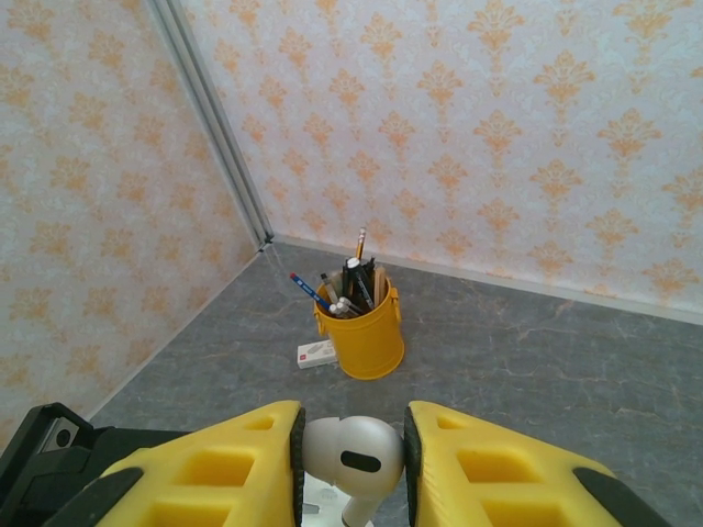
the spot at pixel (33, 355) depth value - 608 mm
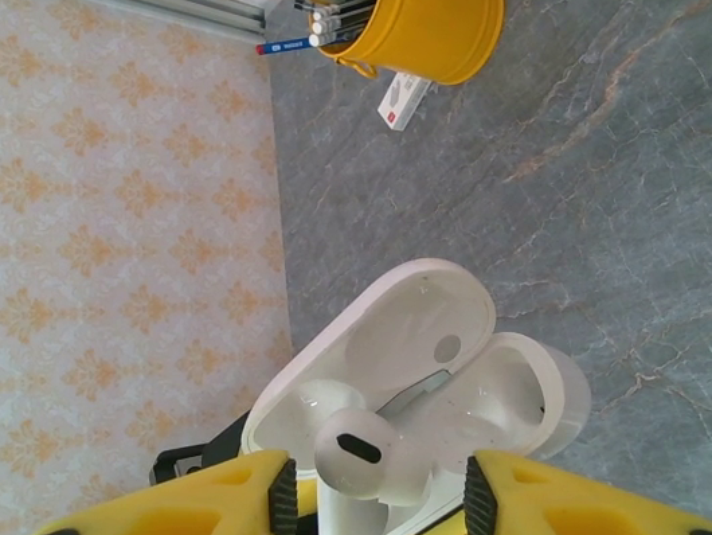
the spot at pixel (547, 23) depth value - 361 mm
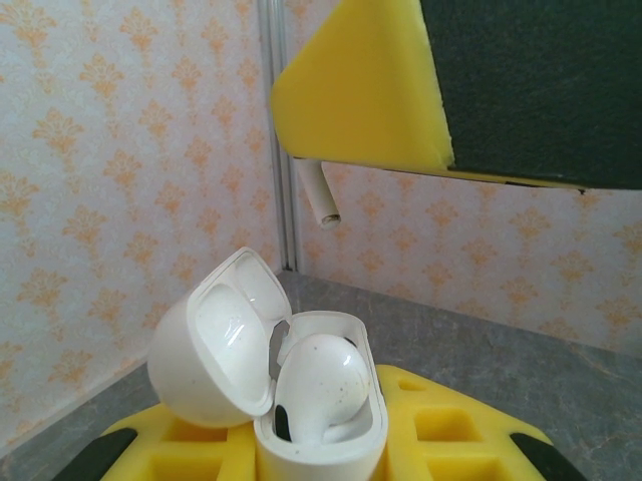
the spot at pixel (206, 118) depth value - 676 mm
